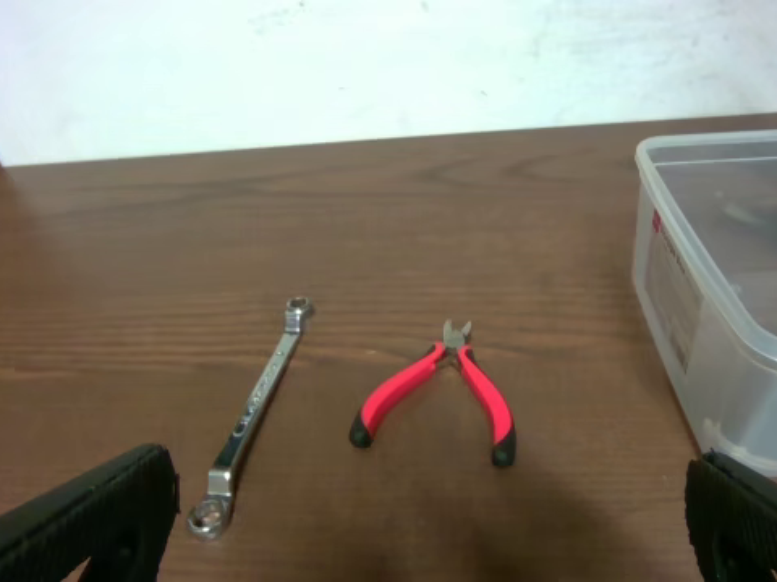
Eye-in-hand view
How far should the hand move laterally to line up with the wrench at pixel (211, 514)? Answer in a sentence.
The arm's lateral step to align the jaws with the wrench at pixel (211, 514) is 10.8 cm to the left.
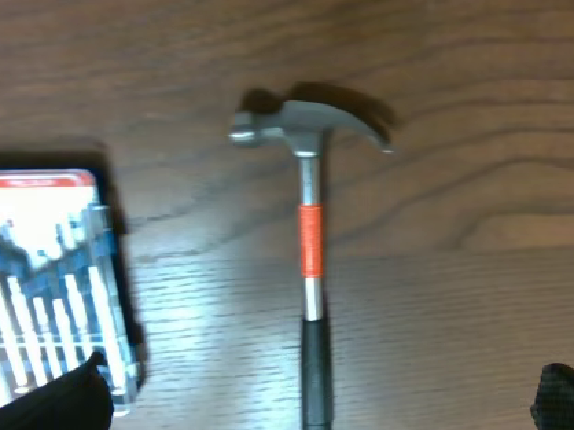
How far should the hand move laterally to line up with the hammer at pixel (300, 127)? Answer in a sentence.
The arm's lateral step to align the jaws with the hammer at pixel (300, 127) is 0.8 cm to the left.
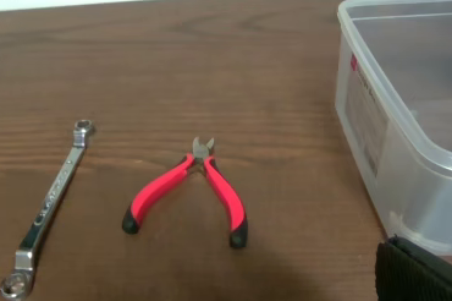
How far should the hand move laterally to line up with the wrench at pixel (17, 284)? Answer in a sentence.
The arm's lateral step to align the jaws with the wrench at pixel (17, 284) is 10.7 cm to the left.
